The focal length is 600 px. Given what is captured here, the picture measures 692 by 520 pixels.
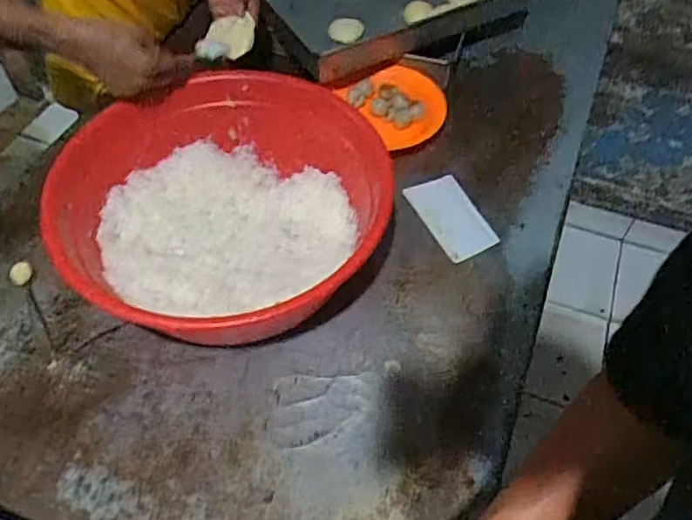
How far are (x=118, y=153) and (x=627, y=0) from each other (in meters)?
1.02

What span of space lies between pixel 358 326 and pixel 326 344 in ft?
0.16

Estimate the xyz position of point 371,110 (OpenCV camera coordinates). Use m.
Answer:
(0.043, -0.247, 0.998)

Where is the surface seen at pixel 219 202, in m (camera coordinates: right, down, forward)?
(-0.190, -0.086, 0.903)

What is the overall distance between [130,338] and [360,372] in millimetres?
299

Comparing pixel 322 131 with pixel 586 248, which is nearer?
pixel 322 131

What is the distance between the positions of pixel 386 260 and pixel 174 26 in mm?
598

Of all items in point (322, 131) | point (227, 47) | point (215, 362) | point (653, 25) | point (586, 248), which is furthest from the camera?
point (586, 248)

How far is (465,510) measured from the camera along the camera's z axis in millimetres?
656

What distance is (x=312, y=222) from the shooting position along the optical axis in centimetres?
86.4

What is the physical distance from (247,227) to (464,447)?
1.372 feet

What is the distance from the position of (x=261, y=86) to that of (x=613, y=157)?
3.399 feet

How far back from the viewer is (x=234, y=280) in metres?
0.81

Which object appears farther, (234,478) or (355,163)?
(355,163)

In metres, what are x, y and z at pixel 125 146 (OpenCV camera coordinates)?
(-0.365, -0.188, 0.995)

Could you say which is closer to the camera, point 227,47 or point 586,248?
point 227,47

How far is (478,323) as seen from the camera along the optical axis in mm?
821

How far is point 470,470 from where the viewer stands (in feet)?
2.27

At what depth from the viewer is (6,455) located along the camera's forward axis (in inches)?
27.19

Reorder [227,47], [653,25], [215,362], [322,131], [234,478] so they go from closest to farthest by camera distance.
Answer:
[234,478] < [215,362] < [322,131] < [227,47] < [653,25]

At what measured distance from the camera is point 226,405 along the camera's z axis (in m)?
0.73

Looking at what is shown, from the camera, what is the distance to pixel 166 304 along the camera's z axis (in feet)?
2.55

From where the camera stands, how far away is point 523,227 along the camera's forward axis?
0.89 m
